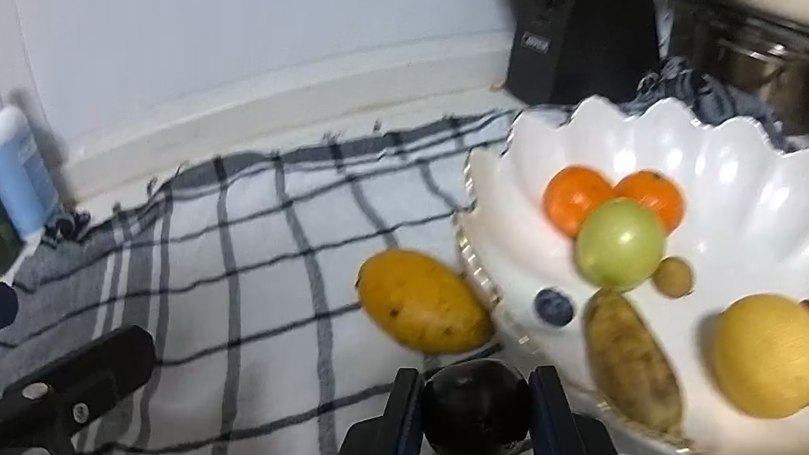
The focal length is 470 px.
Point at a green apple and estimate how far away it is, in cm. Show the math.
Pixel: (618, 246)
Endpoints: (597, 284), (643, 206)
Size in the image = √((643 − 597)² + (284 − 206)²) = 91 px
Actual size ≈ 4.8 cm
Depth = focal length × actual size / size in the image = 470 × 4.8 / 91 = 24.8 cm
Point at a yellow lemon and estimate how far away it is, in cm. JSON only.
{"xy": [771, 357], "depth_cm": 16.8}
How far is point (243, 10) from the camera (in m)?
0.364
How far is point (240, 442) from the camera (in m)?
0.193
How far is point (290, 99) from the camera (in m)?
0.428
